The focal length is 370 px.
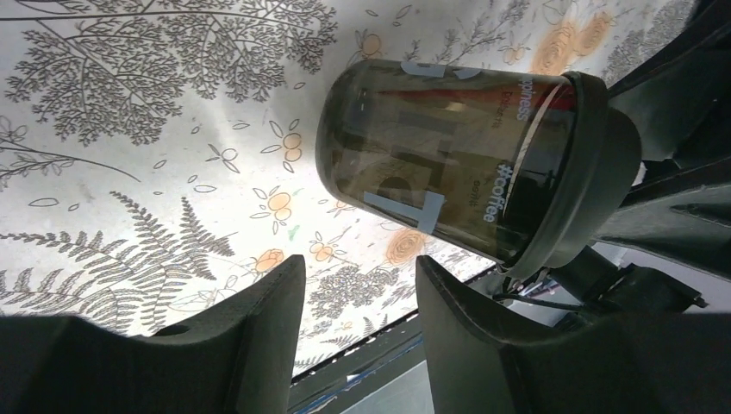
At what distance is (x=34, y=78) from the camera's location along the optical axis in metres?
0.122

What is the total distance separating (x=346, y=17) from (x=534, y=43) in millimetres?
143

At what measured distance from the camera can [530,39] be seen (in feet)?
0.777

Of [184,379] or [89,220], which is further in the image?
[89,220]

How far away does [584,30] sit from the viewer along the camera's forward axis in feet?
0.854

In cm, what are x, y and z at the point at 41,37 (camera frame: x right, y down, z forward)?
(-10.4, -5.5, 11.7)

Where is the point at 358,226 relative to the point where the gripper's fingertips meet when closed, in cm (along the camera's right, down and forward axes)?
(-0.4, -0.8, 10.6)

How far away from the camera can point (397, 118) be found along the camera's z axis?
0.143 m

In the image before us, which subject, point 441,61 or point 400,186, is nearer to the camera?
point 400,186

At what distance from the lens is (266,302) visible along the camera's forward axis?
9.2 cm

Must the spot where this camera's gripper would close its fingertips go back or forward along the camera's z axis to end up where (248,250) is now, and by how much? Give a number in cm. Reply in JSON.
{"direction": "forward", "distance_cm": 6.6}

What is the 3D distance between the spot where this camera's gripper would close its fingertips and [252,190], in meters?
0.078

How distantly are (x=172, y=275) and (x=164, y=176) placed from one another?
0.204ft

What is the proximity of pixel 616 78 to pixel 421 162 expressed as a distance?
29.1 cm

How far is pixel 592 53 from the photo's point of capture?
0.281 meters

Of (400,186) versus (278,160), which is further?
(278,160)

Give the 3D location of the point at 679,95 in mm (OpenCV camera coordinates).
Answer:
(146, -54, 172)

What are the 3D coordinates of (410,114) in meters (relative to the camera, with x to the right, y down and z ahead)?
(0.016, -0.037, 0.141)

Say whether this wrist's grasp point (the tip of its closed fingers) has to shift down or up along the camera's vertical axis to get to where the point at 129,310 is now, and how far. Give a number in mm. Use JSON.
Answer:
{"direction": "down", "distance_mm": 34}

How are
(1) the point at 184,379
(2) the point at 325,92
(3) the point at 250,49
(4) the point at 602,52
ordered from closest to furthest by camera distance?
(1) the point at 184,379 < (3) the point at 250,49 < (2) the point at 325,92 < (4) the point at 602,52

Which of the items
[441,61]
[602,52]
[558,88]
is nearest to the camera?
[558,88]

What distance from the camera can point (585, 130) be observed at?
115 mm

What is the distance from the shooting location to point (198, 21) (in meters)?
0.137

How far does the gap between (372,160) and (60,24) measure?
113mm

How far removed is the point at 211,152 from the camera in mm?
169

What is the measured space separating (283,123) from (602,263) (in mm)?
438

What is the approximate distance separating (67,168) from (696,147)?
288 mm
